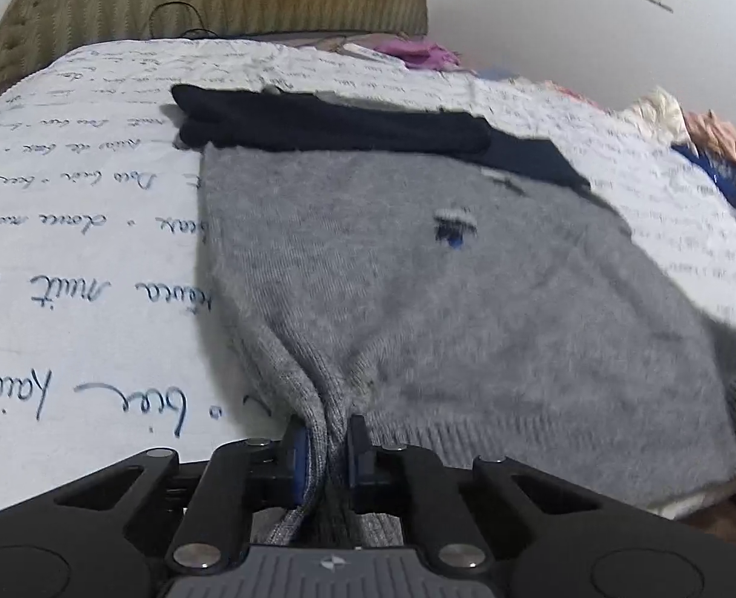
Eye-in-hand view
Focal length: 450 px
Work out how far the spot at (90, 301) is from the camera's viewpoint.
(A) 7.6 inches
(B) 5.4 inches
(A)
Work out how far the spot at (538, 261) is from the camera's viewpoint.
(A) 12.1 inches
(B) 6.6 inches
(A)
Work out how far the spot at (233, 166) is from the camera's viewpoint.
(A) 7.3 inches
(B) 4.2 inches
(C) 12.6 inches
(C)
